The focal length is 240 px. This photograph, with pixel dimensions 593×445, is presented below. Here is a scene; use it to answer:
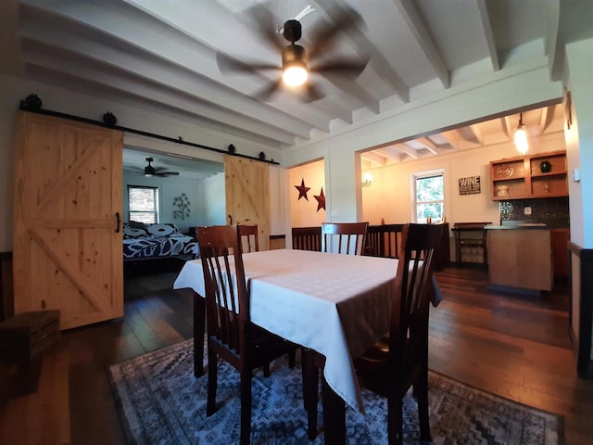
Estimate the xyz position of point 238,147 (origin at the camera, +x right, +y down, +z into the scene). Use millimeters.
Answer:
(-993, -1279, 4113)

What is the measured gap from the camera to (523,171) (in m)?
4.46

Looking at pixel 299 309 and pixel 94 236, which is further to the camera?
pixel 94 236

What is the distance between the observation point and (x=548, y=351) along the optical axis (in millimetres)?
1821

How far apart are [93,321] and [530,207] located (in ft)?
23.0

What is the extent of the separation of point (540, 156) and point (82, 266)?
7.01m

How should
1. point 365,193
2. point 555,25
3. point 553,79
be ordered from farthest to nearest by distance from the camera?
point 365,193
point 553,79
point 555,25

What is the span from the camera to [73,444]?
1140 mm

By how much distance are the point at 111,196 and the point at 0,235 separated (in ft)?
3.06

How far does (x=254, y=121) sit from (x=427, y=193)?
4.60 meters

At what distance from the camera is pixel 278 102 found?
304cm

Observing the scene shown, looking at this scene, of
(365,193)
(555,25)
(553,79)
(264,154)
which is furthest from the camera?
(365,193)

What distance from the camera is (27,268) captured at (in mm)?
2260

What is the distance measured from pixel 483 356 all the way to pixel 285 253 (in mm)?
1686

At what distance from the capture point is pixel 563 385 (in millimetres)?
1466

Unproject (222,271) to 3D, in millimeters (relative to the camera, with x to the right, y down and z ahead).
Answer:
(-427, 282, 1390)

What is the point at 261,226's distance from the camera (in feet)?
14.3

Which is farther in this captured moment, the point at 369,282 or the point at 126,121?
the point at 126,121

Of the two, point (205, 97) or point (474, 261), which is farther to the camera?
point (474, 261)

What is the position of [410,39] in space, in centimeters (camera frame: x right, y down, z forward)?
(99, -159, 208)

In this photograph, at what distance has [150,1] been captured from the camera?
1.64 meters

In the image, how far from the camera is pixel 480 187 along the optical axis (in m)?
5.07

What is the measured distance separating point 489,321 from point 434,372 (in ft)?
3.98
